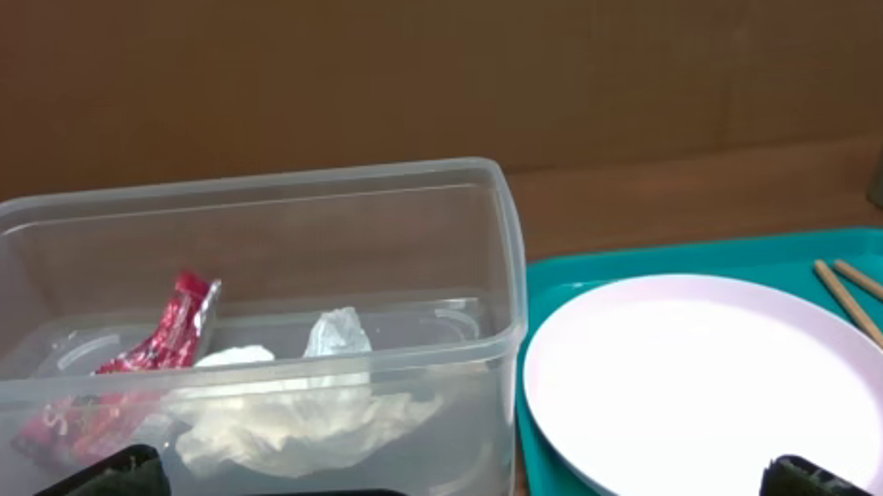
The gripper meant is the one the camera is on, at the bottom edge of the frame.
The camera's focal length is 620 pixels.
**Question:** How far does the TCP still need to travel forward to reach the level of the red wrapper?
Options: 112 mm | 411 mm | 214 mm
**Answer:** 112 mm

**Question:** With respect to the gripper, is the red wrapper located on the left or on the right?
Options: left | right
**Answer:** left

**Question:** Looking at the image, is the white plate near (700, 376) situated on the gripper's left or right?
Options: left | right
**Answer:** right

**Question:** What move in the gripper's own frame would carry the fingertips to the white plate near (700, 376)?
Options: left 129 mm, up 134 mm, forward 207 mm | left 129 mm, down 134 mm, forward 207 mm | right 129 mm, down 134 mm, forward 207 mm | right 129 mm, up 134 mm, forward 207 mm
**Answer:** right 129 mm, down 134 mm, forward 207 mm

